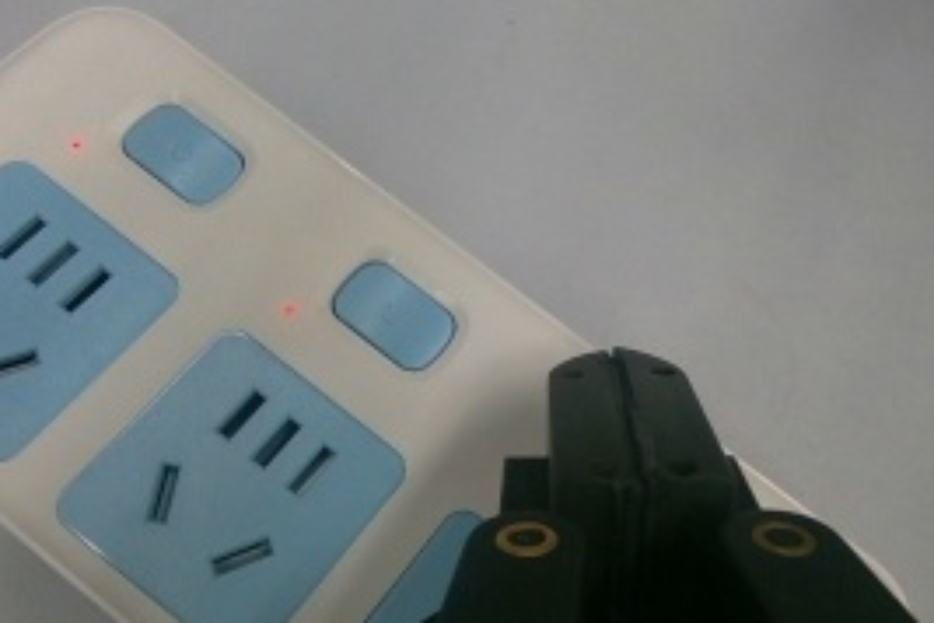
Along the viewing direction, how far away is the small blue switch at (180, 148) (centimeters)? Its depth is about 11.9cm.
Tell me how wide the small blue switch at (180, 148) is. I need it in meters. I'd estimate 0.011m.
